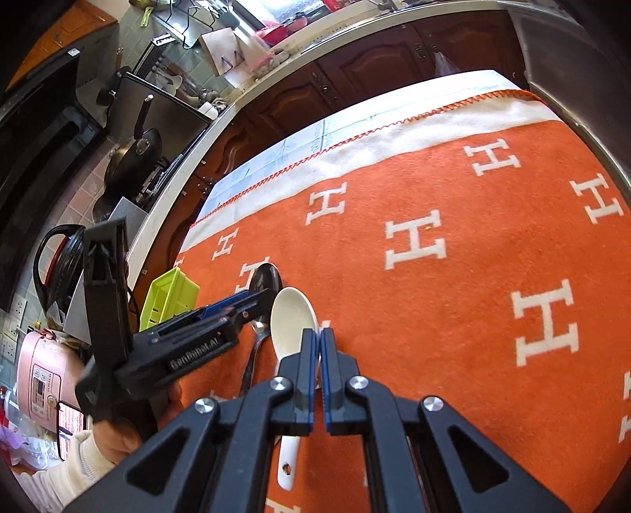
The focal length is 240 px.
**What is the distance between the surface at column 469, row 295 and the metal spoon at column 266, row 278, measured point to point in centimeters? Leave out the unit.**
16.1

**Can you measure the green tray at column 169, row 292 to the white ceramic spoon at column 291, row 316 in centimeters? Leave out the unit.**
21.0

**Please give distance of the surface at column 137, row 403 from the surface at column 197, row 311. I need it in centimeters. Leave out the unit.**
11.6

**checking depth order, the metal spoon at column 266, row 278 or the white ceramic spoon at column 291, row 316 nearer the camera?**
white ceramic spoon

**Quick one: depth of the surface at column 500, row 154 in centimeters? Leave out the unit.**
14.8

**hey which is further back, the surface at column 469, row 295 or the green tray at column 169, row 292**
green tray at column 169, row 292

**Does the surface at column 197, row 311 fall at a range of less than 9 centimeters from the camera? Yes or no?**
No.

